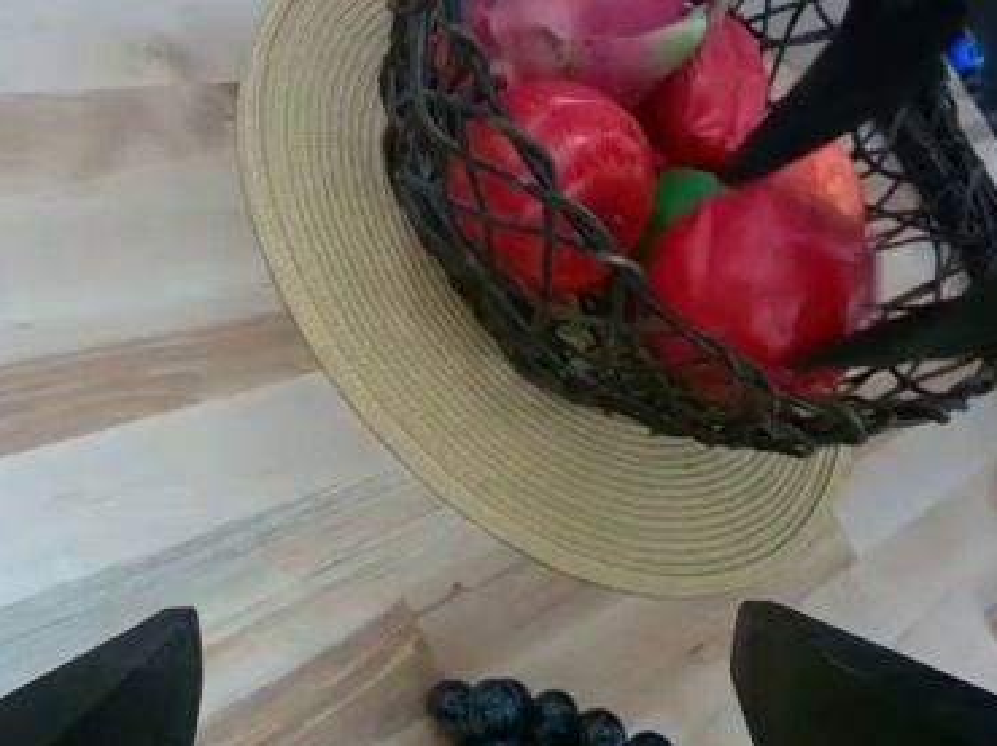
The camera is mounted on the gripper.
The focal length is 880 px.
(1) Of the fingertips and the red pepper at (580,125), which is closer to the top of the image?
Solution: The red pepper at (580,125) is closer to the top edge than the fingertips.
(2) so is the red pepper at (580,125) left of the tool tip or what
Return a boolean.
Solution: false
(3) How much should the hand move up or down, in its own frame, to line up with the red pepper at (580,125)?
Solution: 7.4cm up relative to the gripper axis.
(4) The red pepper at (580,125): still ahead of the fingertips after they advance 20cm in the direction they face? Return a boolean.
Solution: true
